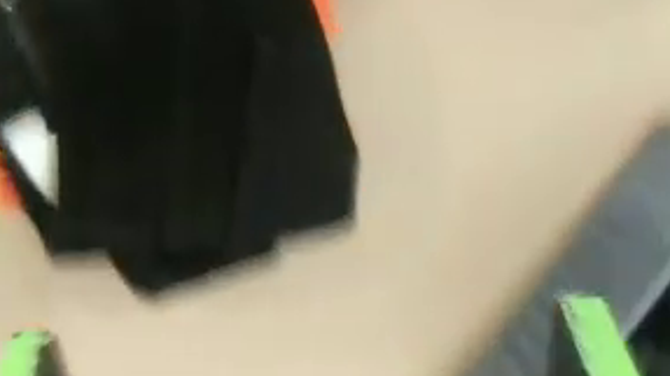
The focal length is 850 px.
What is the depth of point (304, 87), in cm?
43.0
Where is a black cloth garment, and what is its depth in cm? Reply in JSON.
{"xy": [148, 17], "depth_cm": 37.9}
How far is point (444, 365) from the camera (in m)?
0.575
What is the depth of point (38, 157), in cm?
42.1
